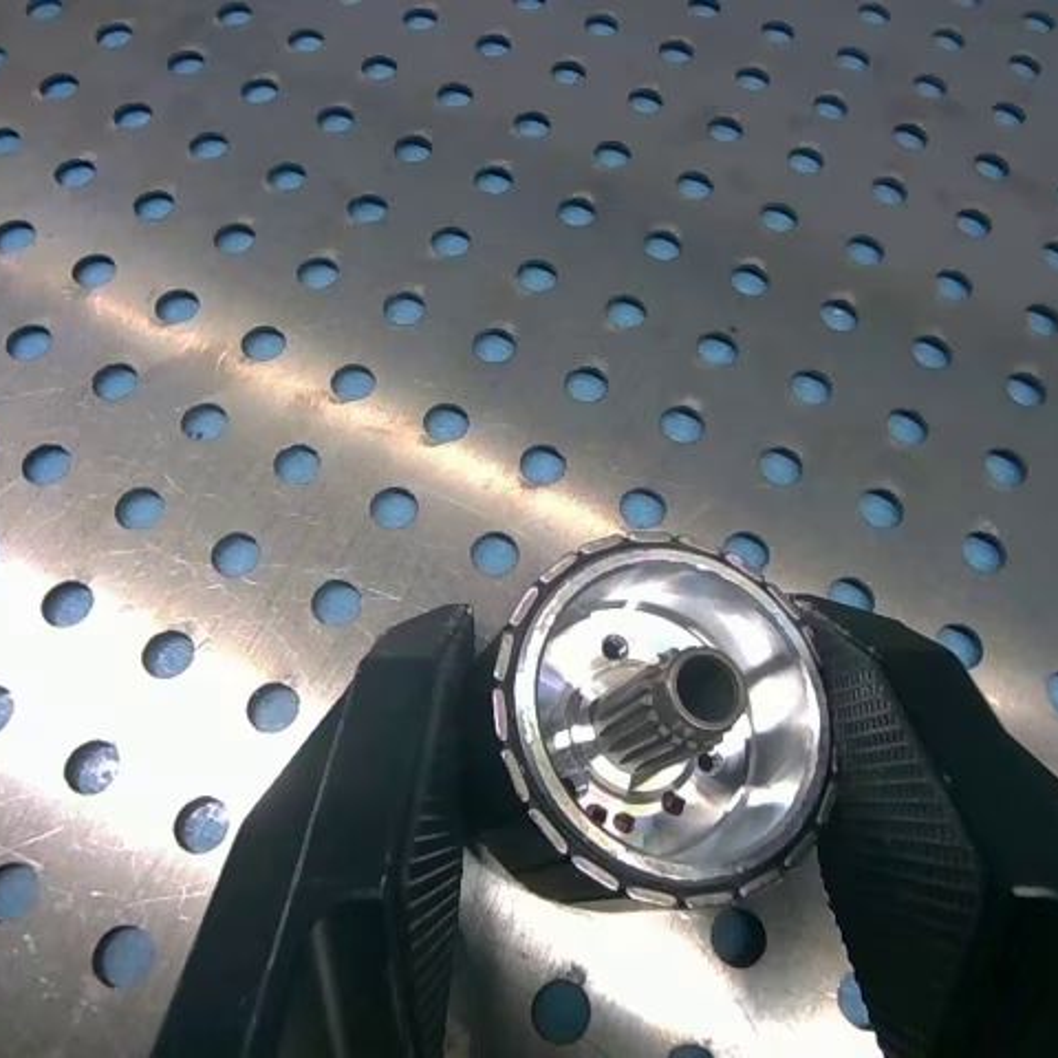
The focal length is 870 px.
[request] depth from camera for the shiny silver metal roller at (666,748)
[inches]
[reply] The estimated depth of the shiny silver metal roller at (666,748) from the camera is 3.4 inches.
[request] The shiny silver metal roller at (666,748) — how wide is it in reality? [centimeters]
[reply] The shiny silver metal roller at (666,748) measures 3.5 centimeters across.
